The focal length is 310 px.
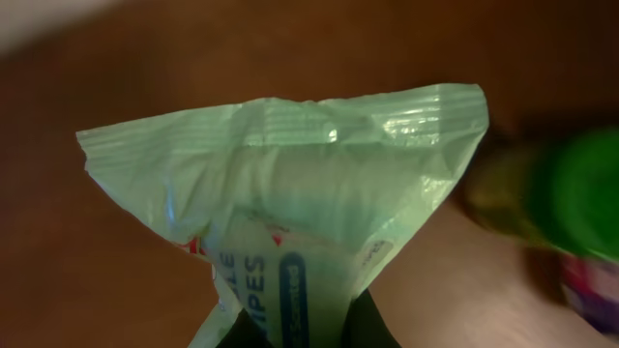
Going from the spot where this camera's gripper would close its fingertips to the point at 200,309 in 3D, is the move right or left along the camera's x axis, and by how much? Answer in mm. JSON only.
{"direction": "left", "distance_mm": 83}

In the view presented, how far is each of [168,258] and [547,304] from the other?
0.297 m

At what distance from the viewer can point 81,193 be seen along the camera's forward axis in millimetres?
258

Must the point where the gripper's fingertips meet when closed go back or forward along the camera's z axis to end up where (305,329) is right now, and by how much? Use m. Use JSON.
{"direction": "back", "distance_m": 0.033}

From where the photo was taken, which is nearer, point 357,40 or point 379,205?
point 379,205

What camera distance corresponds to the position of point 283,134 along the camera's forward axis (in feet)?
0.830

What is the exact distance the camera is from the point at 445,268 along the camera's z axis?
0.243 meters

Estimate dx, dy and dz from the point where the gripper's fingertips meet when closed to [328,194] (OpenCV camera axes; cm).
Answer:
(1.6, -1.9, 13.2)

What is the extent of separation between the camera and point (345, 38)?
0.272m

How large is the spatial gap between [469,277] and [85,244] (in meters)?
0.307

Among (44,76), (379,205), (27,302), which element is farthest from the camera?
(44,76)

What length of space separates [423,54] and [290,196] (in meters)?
0.168

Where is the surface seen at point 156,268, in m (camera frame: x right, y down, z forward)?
(-0.120, 0.076, 0.249)

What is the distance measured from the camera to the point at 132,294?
0.808ft

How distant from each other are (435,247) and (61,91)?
1.118ft

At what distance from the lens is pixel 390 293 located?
0.792 feet

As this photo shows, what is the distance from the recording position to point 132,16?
27.7cm

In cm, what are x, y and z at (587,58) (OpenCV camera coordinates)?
(23.9, -9.8, 26.5)

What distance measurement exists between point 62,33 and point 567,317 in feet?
1.571

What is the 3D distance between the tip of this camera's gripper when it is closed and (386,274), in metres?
0.168

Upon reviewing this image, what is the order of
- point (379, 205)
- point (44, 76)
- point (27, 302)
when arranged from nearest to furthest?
point (379, 205)
point (27, 302)
point (44, 76)

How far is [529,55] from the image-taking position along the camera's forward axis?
26.6 centimetres

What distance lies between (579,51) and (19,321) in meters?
0.510

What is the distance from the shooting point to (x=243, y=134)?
255 millimetres

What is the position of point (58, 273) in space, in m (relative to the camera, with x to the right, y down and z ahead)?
(-0.200, 0.081, 0.250)

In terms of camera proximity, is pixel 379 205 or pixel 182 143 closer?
pixel 379 205
